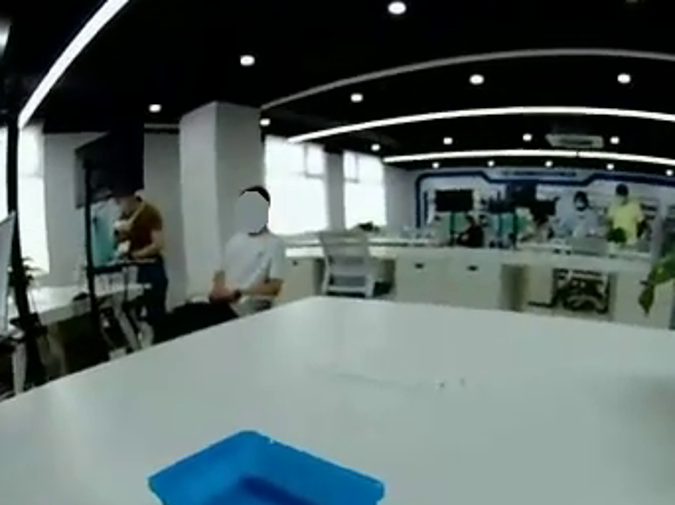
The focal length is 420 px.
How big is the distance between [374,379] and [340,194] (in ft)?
18.664

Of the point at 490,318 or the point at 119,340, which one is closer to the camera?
the point at 490,318

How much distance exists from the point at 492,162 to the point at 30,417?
5947mm

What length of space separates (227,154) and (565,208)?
4.143 metres

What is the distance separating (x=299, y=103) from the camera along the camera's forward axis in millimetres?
4962

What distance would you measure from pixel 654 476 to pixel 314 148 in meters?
6.230

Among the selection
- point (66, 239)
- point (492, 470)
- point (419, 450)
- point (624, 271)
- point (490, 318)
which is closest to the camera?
point (492, 470)

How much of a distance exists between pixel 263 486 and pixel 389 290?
9.717 feet

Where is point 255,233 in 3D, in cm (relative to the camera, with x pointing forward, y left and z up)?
(251.3, 49.5, 12.3)

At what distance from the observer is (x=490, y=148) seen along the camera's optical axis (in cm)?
557.2

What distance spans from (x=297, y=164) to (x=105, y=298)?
14.252 feet

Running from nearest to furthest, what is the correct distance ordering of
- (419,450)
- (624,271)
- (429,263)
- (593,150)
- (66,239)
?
1. (419,450)
2. (624,271)
3. (429,263)
4. (66,239)
5. (593,150)

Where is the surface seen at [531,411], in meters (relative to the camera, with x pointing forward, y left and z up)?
(0.475, -0.255, -0.200)

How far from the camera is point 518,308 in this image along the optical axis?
3054 millimetres

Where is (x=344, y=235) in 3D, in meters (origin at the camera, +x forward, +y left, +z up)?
(3.300, -0.053, 0.133)

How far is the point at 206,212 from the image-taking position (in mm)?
4257

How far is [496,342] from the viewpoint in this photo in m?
0.788

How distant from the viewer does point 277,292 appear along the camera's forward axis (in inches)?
95.97

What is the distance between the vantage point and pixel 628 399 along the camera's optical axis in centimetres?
47.1

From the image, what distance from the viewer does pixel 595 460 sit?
0.340 meters

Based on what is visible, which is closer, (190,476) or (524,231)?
(190,476)

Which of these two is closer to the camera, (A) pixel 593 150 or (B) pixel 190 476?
(B) pixel 190 476

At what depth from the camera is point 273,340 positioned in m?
0.885
